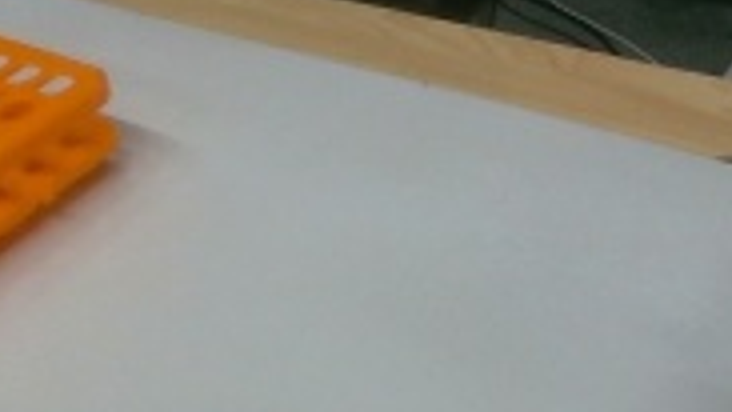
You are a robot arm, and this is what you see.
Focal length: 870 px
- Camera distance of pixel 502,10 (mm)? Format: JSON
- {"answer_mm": 1863}
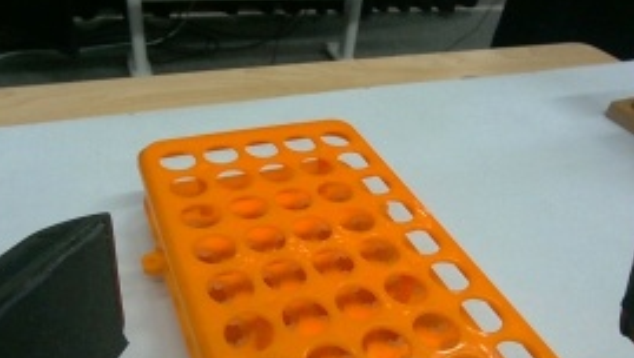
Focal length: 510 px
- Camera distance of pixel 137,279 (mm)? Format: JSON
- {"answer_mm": 258}
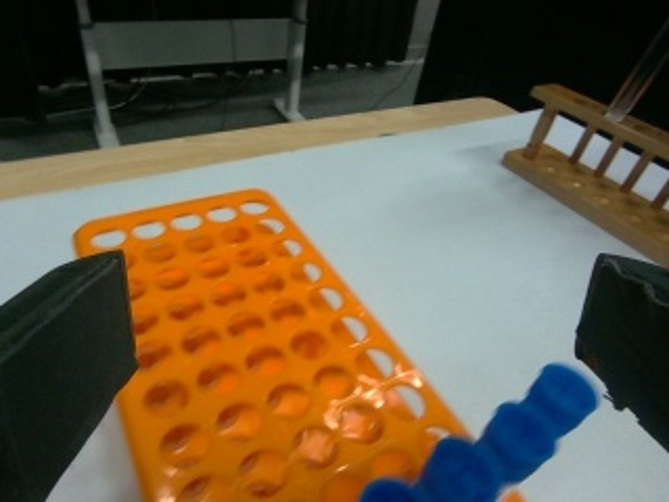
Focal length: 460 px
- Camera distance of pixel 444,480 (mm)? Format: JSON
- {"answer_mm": 102}
